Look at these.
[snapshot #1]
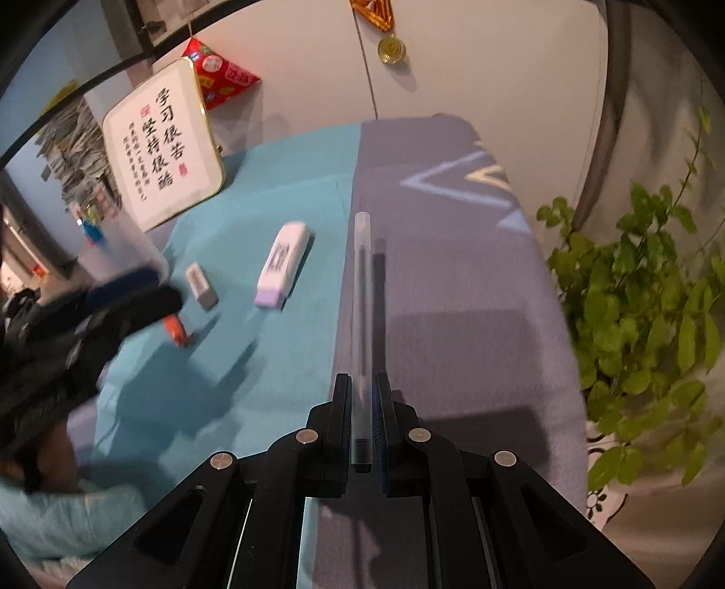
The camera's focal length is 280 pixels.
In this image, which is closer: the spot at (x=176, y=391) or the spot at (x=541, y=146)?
spot at (x=176, y=391)

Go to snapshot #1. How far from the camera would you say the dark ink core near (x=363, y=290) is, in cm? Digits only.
15.5

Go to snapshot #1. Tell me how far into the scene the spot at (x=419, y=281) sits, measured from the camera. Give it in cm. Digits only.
18.7

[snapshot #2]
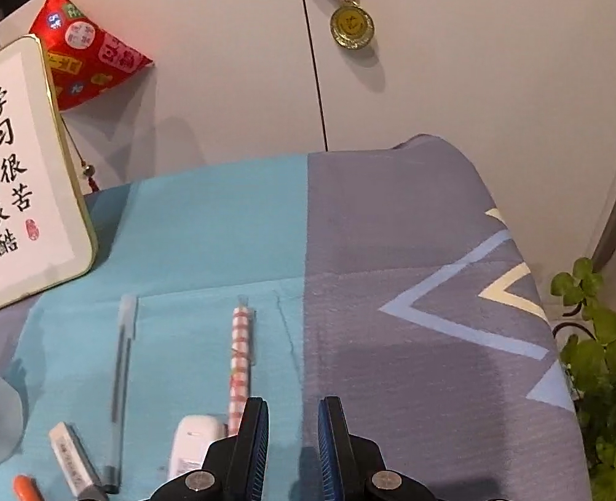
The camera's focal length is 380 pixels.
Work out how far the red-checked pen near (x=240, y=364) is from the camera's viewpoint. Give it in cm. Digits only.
20.7

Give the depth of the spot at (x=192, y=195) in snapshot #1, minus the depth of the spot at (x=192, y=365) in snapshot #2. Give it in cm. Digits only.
10.6

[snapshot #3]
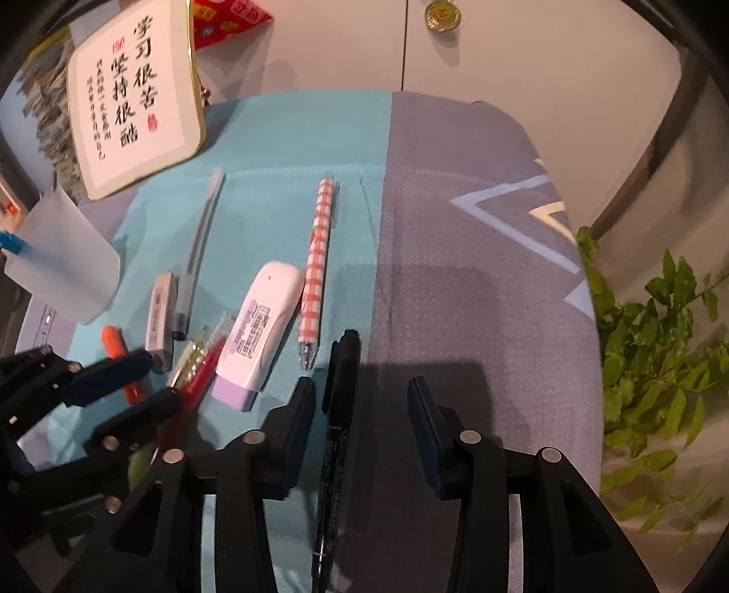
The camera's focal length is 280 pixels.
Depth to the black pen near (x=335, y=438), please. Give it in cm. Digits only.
11.7

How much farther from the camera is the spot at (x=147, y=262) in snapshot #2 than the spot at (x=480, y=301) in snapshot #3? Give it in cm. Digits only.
14.8

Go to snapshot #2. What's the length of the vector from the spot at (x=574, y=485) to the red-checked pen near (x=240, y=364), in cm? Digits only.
20.0

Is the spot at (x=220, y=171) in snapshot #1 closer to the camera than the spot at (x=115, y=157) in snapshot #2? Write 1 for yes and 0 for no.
1

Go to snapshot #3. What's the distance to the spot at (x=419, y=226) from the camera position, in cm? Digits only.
17.4

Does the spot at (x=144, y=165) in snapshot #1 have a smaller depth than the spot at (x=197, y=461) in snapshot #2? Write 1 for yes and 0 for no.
0

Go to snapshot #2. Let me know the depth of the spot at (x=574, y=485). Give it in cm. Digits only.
12.9

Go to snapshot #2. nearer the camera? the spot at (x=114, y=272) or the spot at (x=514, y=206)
spot at (x=114, y=272)

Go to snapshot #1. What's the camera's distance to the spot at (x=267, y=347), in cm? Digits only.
18.0

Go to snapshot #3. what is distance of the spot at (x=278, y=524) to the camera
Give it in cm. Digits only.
10.3

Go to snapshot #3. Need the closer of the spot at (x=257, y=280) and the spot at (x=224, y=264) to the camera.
spot at (x=257, y=280)

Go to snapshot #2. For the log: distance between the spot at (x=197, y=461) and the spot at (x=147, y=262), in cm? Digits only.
18.9

